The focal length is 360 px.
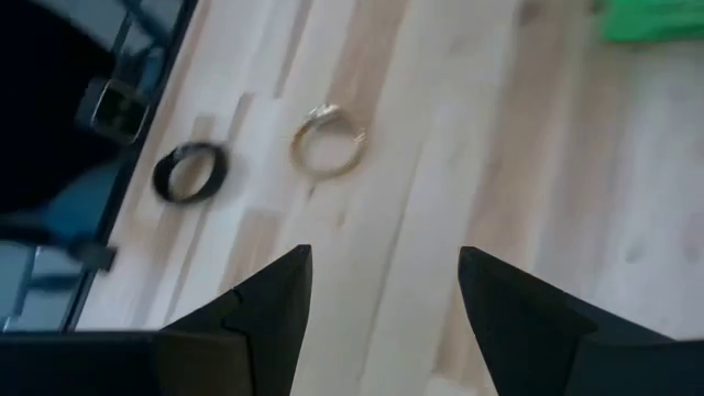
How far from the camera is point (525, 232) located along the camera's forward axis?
229mm

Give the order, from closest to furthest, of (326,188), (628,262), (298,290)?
(298,290) → (628,262) → (326,188)

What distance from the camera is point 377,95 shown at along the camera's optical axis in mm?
285

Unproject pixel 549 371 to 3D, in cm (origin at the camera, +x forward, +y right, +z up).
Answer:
(6.5, 3.6, -3.1)

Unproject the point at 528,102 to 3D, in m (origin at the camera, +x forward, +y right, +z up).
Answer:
(0.246, 0.122, 0.067)

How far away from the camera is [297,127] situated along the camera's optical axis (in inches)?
11.95

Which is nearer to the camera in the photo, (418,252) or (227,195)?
(418,252)

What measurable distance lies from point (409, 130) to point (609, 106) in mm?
130

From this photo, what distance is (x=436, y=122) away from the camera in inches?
10.42

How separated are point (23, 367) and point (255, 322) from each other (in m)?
0.03

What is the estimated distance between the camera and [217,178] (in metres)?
0.30

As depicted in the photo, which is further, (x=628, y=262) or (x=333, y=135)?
(x=333, y=135)

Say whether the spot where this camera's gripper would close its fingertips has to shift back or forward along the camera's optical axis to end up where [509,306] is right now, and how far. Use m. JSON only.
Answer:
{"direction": "back", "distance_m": 0.032}

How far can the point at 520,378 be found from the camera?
74mm

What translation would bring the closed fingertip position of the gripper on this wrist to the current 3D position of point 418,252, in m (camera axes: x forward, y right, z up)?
(0.139, 0.035, -0.018)

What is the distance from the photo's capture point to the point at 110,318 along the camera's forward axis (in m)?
0.32

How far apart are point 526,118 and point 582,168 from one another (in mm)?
49

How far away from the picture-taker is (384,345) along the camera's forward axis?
241mm

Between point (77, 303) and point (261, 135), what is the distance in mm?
242

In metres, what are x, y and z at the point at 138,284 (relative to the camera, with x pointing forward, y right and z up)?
(0.321, -0.194, -0.076)

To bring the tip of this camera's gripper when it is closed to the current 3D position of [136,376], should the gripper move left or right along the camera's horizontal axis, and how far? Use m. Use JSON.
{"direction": "left", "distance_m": 0.033}

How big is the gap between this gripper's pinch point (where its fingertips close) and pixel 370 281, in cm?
15.0

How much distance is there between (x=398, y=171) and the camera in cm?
26.6

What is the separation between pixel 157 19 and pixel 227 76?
6.15 inches

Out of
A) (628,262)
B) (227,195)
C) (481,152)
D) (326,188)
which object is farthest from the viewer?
(227,195)

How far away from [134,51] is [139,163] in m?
0.11

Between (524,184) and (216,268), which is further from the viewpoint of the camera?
(216,268)
